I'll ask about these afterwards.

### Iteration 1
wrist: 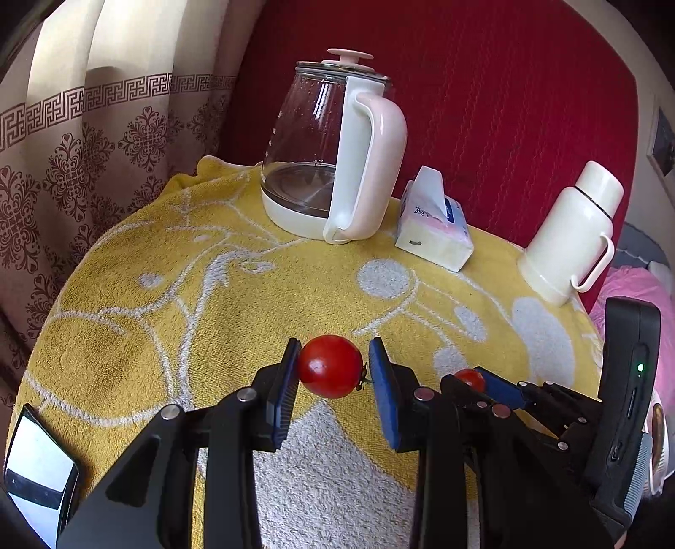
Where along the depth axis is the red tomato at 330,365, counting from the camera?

Approximately 10.3 centimeters.

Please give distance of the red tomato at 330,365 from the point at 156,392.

Around 11.4 centimeters, point to point.


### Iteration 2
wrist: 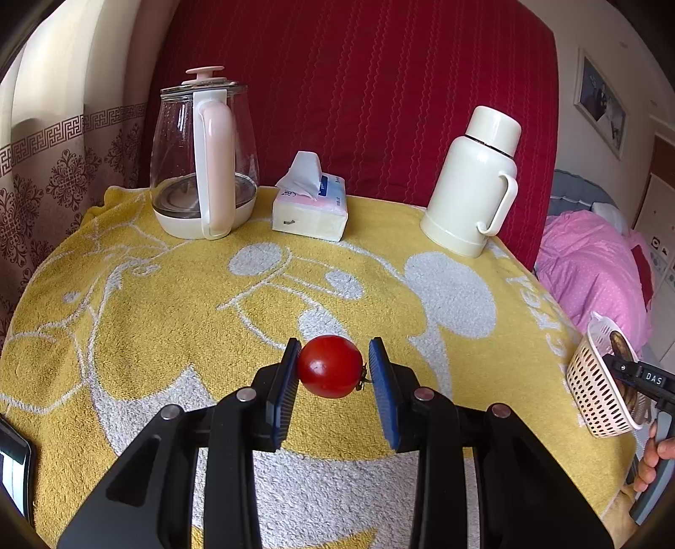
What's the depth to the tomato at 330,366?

I'd say 10.2 centimeters.

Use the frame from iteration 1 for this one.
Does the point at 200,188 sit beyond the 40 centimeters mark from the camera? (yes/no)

No.


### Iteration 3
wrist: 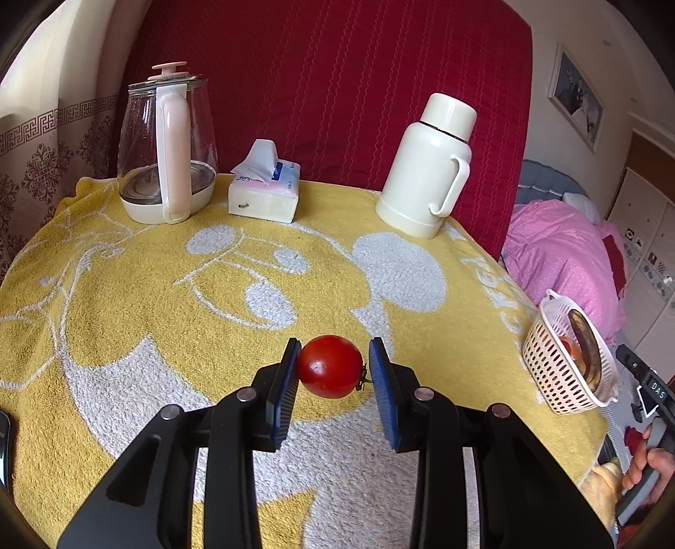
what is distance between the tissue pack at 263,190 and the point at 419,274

roughly 22.9 centimeters

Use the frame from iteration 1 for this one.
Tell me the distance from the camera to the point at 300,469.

Approximately 11.9 centimeters.

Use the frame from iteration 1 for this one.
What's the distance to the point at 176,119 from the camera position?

It's 48.1 centimeters away.

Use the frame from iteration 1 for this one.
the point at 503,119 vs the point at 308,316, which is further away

The point at 503,119 is the more distant one.

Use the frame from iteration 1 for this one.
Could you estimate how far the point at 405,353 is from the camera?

Estimated at 19.6 centimeters.

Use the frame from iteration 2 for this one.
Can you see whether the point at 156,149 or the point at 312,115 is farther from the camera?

The point at 312,115 is the farther one.

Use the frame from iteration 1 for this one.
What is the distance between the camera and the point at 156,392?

Somewhere near 12.0 centimeters.

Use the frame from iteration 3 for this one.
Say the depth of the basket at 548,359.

The depth is 20.3 centimeters.

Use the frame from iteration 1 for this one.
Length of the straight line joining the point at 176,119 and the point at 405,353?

Roughly 72.1 centimeters in a straight line.

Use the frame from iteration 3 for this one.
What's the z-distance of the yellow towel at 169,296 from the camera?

It's roughly 20.0 centimeters from the lens.

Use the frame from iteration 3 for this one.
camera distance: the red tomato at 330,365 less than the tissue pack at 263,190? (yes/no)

Yes.

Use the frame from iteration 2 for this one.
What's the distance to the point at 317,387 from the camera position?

About 10.4 centimeters.

